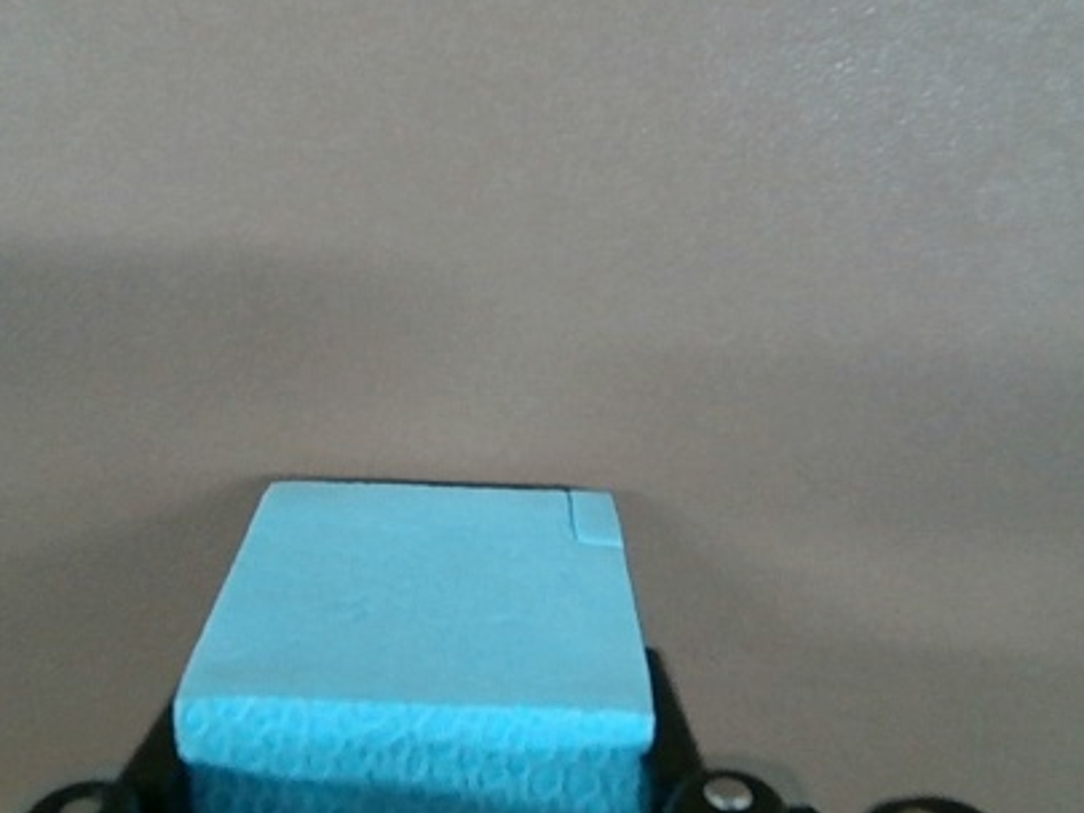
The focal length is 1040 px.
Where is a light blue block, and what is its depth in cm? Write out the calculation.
Position in the image: (418, 696)
Edges: (177, 716), (651, 716)
Size in pixels = 651 − 177 = 474 px
Real size ≈ 5.3 cm
Distance = focal length × real size / size in pixels = 1040 × 5.3 / 474 = 11.6 cm
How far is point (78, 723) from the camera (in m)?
0.19
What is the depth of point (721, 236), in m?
0.18
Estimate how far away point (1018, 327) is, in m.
0.18
